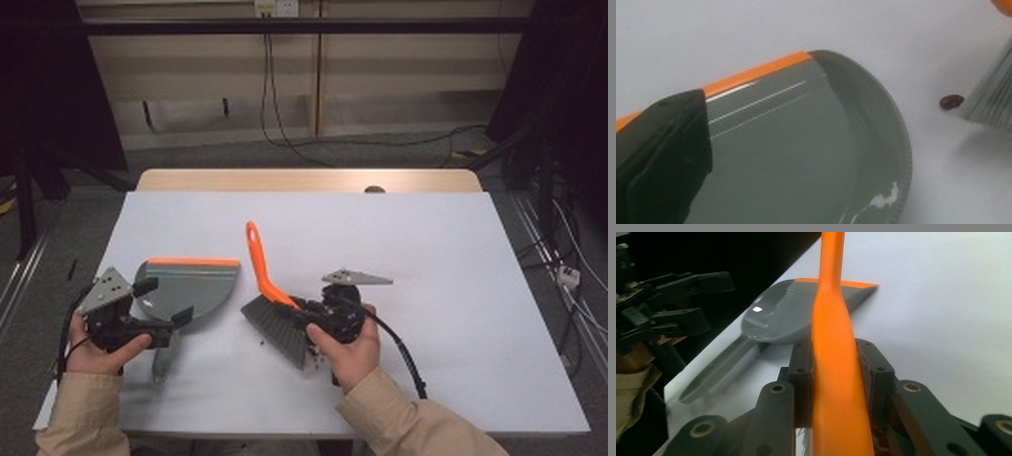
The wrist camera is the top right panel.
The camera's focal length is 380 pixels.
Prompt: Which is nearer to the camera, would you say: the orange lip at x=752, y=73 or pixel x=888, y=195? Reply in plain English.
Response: Out of the orange lip at x=752, y=73 and pixel x=888, y=195, closest to the camera is pixel x=888, y=195.

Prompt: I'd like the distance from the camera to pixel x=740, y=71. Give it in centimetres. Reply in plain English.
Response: From the viewpoint of this photo, pixel x=740, y=71 is 25.3 cm away.

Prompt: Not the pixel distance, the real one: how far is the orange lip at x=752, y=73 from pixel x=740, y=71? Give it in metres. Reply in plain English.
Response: The direct distance between the orange lip at x=752, y=73 and pixel x=740, y=71 works out to 0.010 m.

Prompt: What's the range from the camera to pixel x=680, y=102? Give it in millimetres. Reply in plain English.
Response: The distance from the camera to pixel x=680, y=102 is 82 mm.

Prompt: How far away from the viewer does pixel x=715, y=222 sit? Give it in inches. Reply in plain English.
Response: Along the camera's viewing axis, pixel x=715, y=222 is 7.0 in out.

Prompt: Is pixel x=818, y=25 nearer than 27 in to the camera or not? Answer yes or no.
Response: yes

